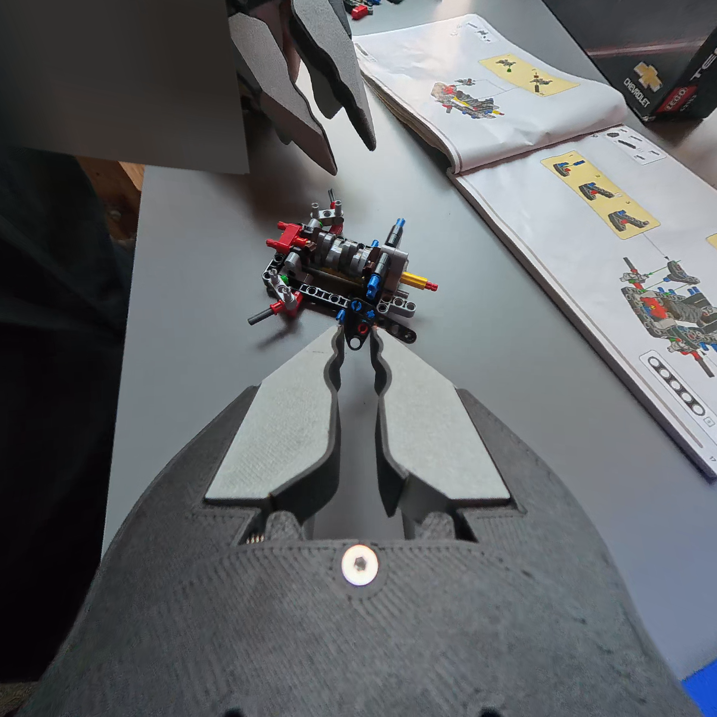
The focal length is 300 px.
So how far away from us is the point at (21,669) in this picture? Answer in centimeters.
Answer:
Around 22 centimeters.
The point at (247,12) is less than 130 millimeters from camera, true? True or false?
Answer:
false
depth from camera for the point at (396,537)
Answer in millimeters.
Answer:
I'd estimate 149 millimeters.
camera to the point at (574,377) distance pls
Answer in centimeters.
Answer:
I'd estimate 19 centimeters.
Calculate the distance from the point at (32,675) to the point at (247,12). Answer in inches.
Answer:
About 19 inches.
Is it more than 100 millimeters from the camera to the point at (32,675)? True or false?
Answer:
true
